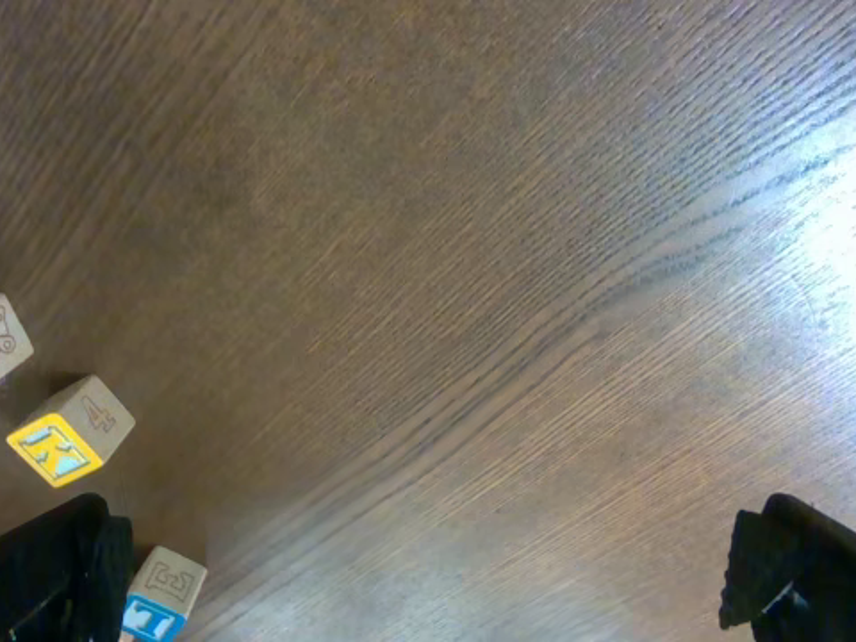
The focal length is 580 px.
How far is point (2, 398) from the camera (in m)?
0.266
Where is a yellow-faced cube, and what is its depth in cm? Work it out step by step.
Location: (66, 443)
Edges: (46, 403), (102, 463)
Size in pixels = √((102 - 46)² + (463 - 403)²) = 82 px
Real size ≈ 3.3 cm
Depth = focal length · real size / size in pixels = 580 · 3.3 / 82 = 23.3 cm
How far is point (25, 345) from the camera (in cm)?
24.6
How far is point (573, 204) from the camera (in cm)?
21.4
